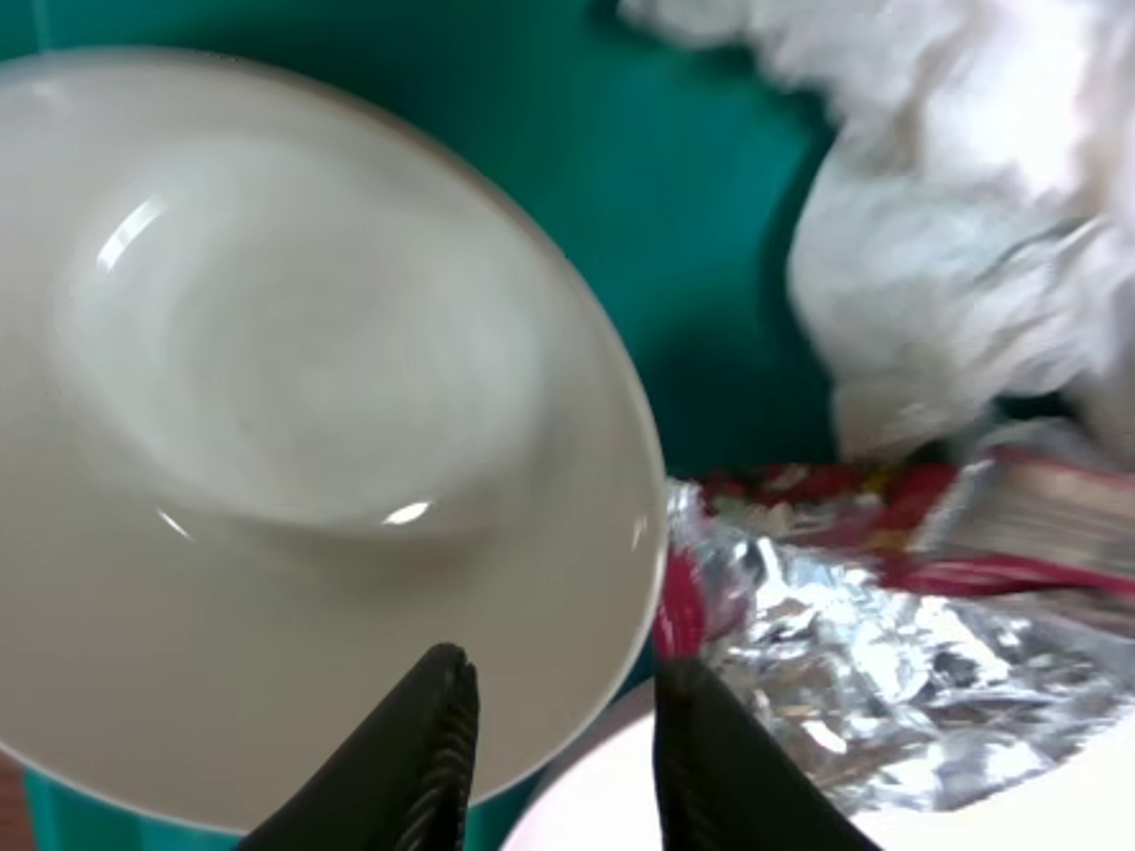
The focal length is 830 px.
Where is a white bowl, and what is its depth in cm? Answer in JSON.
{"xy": [210, 438], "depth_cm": 14.7}
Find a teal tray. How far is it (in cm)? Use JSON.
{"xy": [648, 149], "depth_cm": 13.6}
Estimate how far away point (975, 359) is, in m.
0.128
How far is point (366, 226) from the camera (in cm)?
12.9
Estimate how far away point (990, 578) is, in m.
0.086
